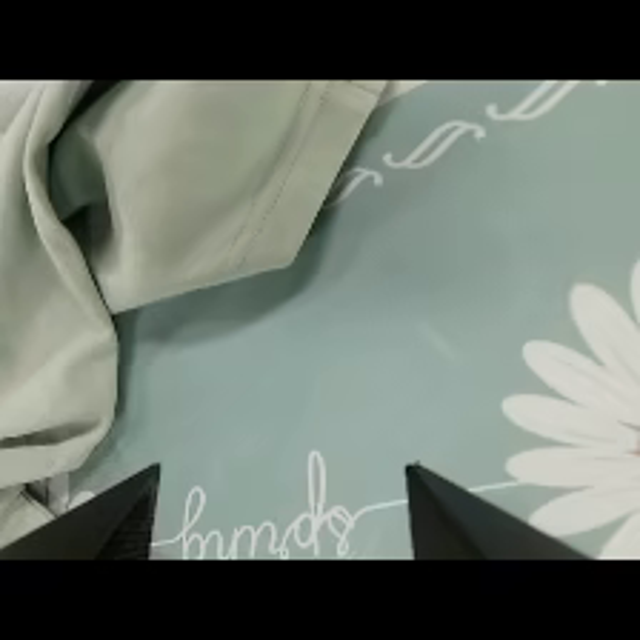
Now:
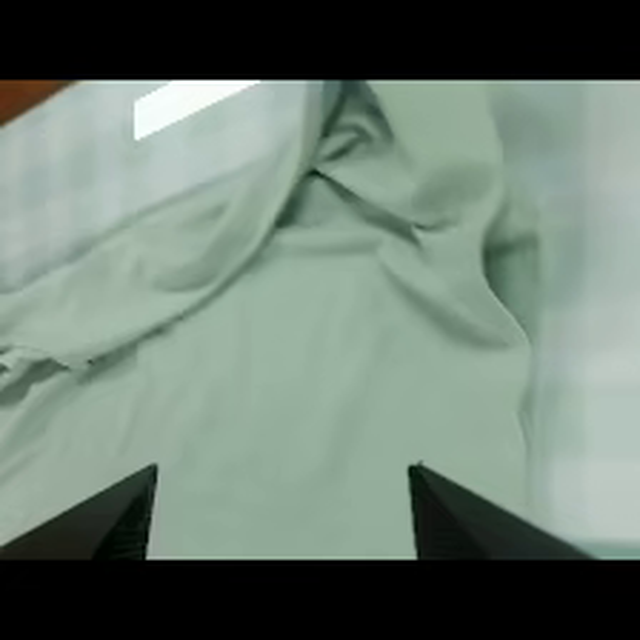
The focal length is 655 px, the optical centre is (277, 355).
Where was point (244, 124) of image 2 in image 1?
out of view
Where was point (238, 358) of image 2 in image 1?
out of view
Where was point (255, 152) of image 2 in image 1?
out of view
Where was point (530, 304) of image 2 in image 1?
out of view
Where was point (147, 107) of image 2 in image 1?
out of view
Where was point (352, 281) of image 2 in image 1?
out of view
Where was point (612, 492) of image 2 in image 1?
out of view
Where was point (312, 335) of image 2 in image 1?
out of view
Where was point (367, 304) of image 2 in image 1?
out of view
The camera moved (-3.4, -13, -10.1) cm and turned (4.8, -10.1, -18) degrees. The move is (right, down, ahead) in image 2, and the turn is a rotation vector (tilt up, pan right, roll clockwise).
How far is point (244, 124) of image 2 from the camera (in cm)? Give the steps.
In image 1: out of view, so can't triangulate
Depth ~ 44.1 cm
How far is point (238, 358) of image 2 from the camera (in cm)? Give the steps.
In image 1: out of view, so can't triangulate
Depth ~ 43.5 cm
